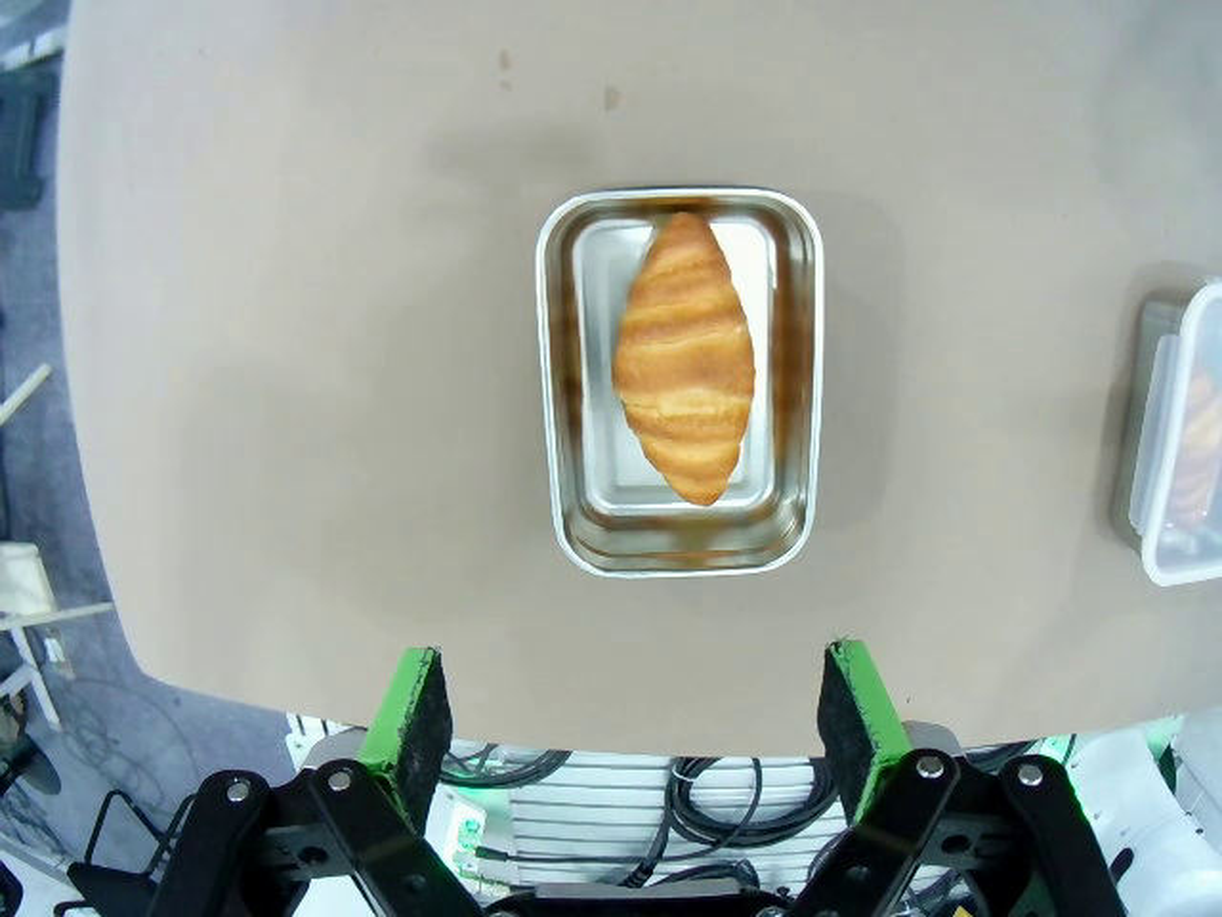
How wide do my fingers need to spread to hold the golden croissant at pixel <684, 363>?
I'd put it at 0.065 m.
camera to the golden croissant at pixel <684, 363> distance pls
It's about 0.312 m away.
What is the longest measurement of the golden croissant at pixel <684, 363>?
close to 0.125 m
